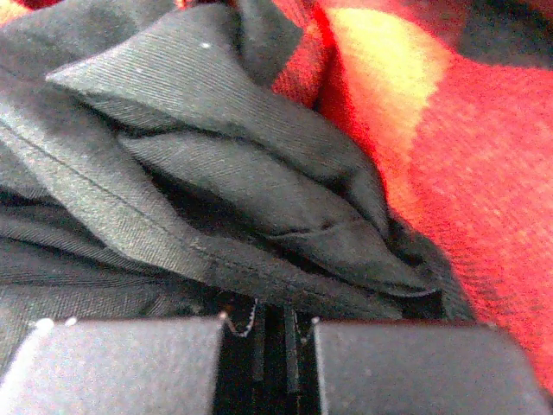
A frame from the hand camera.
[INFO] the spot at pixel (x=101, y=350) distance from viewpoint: 0.032m
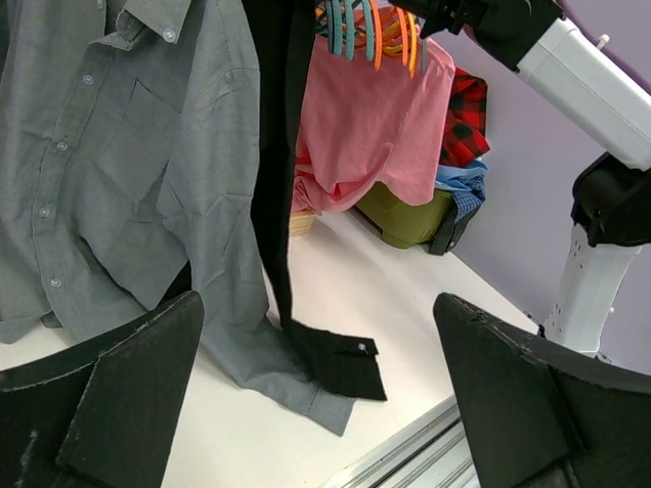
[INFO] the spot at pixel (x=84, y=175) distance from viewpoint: 0.503m
